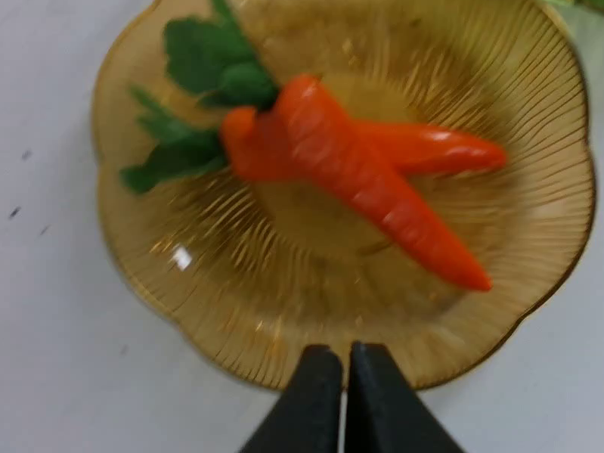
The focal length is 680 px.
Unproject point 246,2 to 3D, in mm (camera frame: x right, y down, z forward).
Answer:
(-29, -115, 352)

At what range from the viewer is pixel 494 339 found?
31.6 centimetres

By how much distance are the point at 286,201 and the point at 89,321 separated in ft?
0.428

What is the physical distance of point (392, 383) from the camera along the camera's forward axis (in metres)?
0.099

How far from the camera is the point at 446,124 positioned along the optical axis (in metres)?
0.348

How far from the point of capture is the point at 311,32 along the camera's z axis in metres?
0.357

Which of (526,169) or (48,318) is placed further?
(48,318)

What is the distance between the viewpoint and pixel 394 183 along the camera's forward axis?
297 millimetres

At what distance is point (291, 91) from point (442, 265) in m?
0.105

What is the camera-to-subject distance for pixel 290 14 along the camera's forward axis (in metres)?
0.354

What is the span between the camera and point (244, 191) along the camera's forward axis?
36.6 cm

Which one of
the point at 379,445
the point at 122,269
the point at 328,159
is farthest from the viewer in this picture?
the point at 122,269

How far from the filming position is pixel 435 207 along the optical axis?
349mm

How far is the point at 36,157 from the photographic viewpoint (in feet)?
1.284

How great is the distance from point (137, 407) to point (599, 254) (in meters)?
0.261

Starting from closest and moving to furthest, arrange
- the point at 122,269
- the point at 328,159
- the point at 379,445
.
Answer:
the point at 379,445
the point at 328,159
the point at 122,269

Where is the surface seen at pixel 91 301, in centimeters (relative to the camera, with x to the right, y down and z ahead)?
(-11.7, 4.2, 38.6)

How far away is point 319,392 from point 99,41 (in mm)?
337

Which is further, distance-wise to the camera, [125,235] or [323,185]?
[125,235]

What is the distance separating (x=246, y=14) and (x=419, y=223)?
14.6 centimetres

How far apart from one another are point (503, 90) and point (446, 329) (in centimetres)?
12.1

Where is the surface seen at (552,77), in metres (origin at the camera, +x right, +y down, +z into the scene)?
(0.116, -0.069, 0.313)
